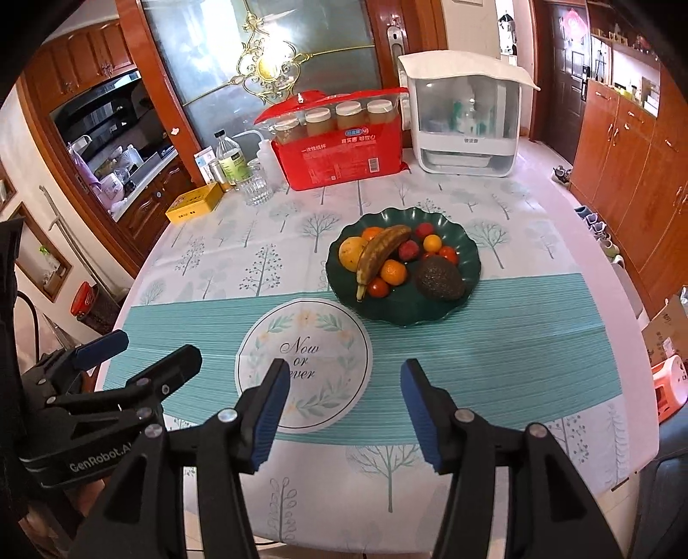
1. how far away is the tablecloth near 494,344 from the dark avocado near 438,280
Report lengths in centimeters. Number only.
11.9
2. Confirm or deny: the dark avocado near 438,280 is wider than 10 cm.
no
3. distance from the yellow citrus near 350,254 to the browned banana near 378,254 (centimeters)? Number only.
4.8
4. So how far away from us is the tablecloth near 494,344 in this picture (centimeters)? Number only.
31.0
